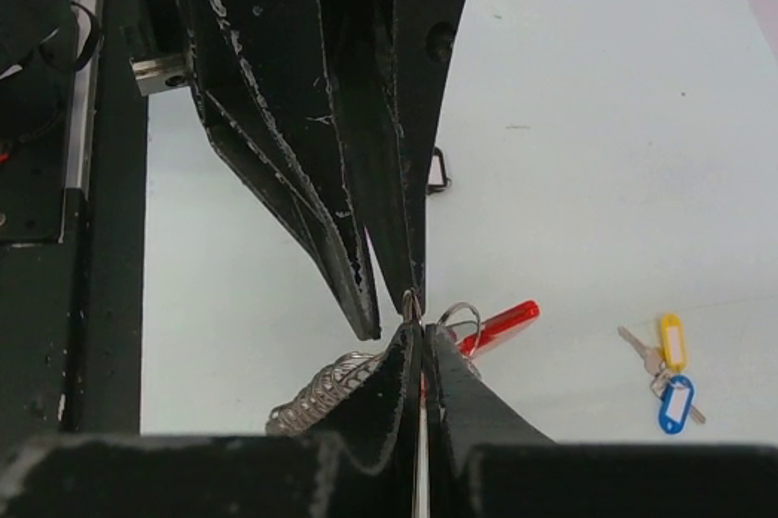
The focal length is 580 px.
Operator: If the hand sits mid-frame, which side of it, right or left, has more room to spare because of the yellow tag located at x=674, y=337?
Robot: left
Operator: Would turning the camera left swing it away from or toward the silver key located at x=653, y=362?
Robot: away from
